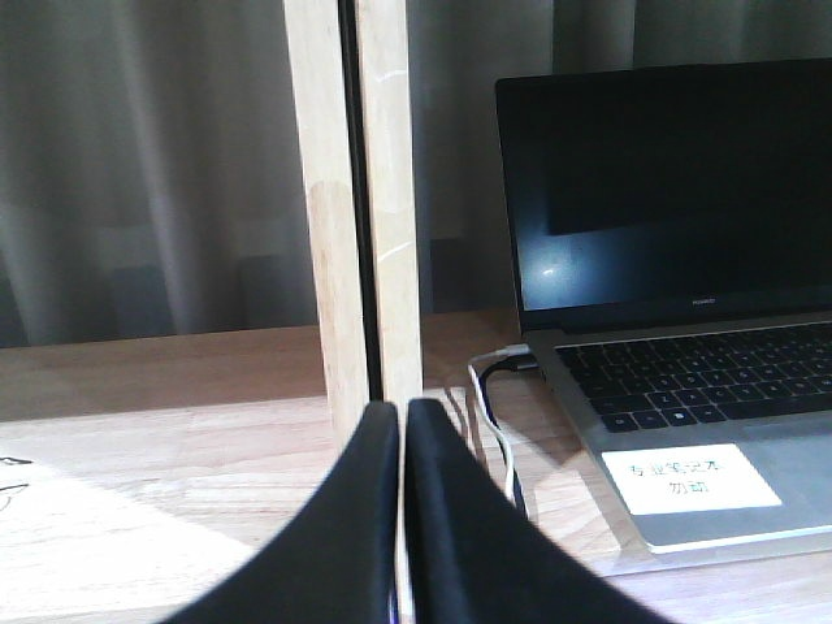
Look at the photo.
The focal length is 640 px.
Prompt: Which side of the frame, right or left, is free of the paper at pixel <677, 480>?
Response: left

Prompt: Pushing the paper at pixel <677, 480> rightward: does that bring it nearer the image centre?
Response: no

